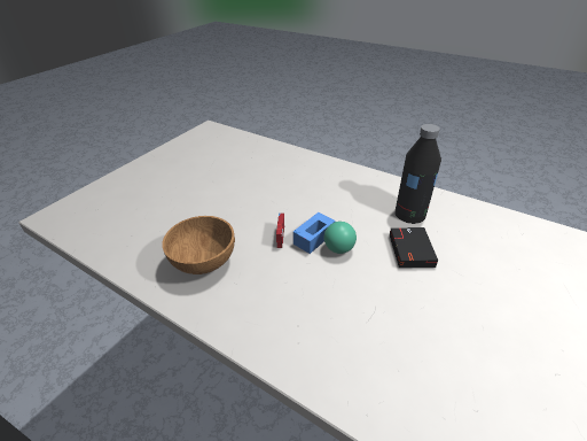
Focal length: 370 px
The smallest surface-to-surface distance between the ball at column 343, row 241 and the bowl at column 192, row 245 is 0.15 meters.
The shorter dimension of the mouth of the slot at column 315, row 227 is 0.02 meters.
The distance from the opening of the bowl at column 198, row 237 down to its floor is 0.05 meters.
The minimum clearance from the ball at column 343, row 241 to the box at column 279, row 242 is 0.07 meters.
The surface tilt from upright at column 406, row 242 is 90 degrees.
